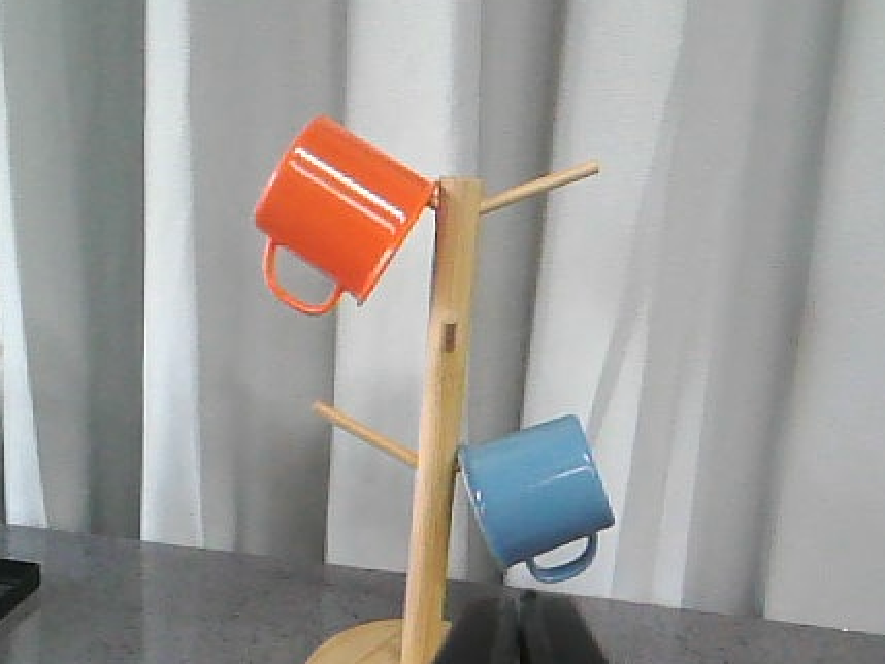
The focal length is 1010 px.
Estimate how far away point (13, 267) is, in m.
0.685
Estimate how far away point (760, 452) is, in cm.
69.6
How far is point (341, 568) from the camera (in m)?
0.724
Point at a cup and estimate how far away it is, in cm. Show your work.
Pixel: (535, 491)
Opposite edges: (479, 524), (600, 483)
Size in the image = √((600 − 479)² + (524 − 483)²) = 128 px
Physical size ≈ 6.7 cm
Distance = focal length × physical size / size in the image = 1010 × 6.7 / 128 = 52.9 cm
